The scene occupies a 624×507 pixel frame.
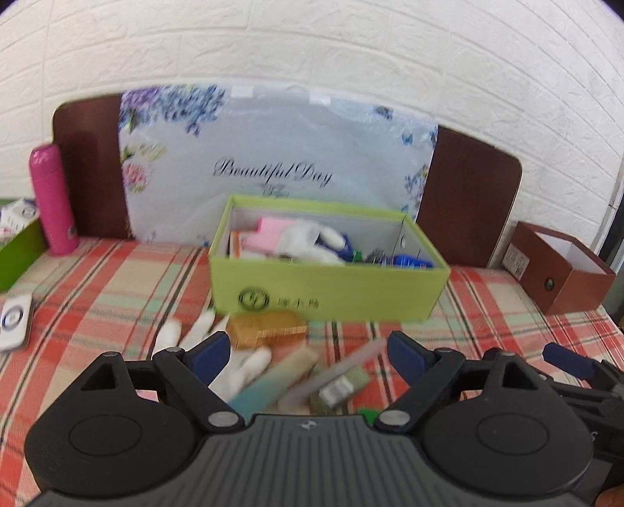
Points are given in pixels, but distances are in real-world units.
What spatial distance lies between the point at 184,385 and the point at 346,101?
398 mm

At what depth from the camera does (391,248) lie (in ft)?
1.570

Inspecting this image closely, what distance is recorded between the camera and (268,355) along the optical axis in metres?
0.287

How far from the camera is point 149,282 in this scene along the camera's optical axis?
1.174ft

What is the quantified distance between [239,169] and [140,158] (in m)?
0.158

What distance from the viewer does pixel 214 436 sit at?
0.052 m

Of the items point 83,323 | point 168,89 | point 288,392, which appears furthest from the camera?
point 168,89

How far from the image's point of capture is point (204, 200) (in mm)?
418

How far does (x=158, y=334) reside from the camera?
27.5 cm

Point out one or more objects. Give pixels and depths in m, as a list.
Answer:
- green box (328, 289): 0.317 m
- plaid cloth (117, 289): 0.334 m
- flowered bag (279, 156): 0.391 m

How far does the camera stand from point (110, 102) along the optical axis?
1.030ft

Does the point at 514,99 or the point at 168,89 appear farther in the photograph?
the point at 514,99

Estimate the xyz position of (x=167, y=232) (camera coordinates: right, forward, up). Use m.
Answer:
(-0.235, 0.445, 0.054)

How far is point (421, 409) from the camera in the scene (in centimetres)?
6.2

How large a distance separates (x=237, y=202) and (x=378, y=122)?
23.7 cm

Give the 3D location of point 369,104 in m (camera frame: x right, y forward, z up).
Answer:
(0.088, 0.360, 0.227)

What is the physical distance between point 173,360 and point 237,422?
0.130 feet

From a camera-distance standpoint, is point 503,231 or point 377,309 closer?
point 377,309
